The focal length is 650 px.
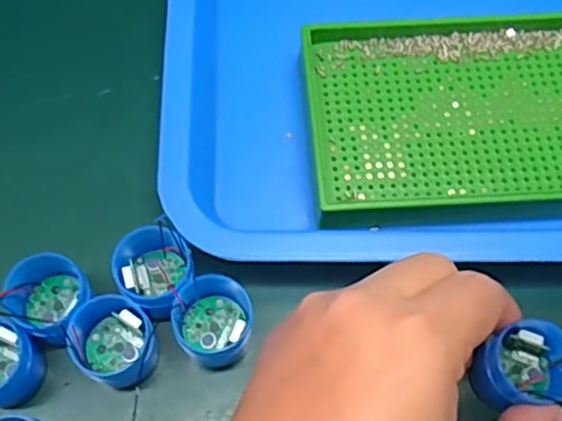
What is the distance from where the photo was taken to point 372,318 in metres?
0.190

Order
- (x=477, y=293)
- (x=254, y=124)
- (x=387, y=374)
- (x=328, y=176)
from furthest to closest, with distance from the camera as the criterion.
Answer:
(x=254, y=124) > (x=328, y=176) > (x=477, y=293) > (x=387, y=374)

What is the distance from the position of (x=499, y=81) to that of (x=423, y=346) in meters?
0.155

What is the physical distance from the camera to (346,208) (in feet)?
0.857

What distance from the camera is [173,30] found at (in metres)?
0.287

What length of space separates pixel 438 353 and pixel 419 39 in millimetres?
165

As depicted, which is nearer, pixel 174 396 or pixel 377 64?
pixel 174 396

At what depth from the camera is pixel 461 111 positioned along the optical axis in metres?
0.284

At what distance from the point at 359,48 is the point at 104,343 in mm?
169

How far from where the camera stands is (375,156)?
273mm

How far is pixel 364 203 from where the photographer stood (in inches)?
10.38

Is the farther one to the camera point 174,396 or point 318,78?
point 318,78

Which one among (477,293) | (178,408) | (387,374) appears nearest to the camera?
(387,374)

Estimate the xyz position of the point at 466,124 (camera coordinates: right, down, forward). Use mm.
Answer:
(79, -37, 282)

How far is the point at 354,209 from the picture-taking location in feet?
0.861

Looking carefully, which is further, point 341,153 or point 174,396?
point 341,153

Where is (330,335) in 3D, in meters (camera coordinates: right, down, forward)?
(0.015, 0.038, 0.196)

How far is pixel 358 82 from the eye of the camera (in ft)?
0.946

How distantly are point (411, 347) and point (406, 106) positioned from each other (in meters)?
0.133

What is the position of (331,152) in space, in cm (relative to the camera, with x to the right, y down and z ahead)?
(2.1, -2.5, 27.4)

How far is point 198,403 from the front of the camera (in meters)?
0.245

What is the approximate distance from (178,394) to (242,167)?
10.1 cm

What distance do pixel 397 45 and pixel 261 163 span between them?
82mm
